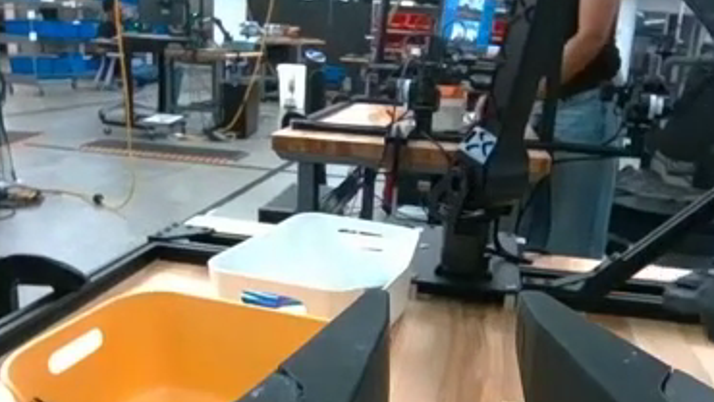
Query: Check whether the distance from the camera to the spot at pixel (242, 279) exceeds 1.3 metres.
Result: no
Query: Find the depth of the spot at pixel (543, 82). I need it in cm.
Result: Depth: 60.8 centimetres.
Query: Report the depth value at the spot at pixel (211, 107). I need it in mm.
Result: The spot at pixel (211, 107) sits about 5636 millimetres away.
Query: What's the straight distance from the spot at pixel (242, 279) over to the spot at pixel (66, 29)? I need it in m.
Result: approx 5.784 metres
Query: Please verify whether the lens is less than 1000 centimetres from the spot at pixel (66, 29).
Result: yes
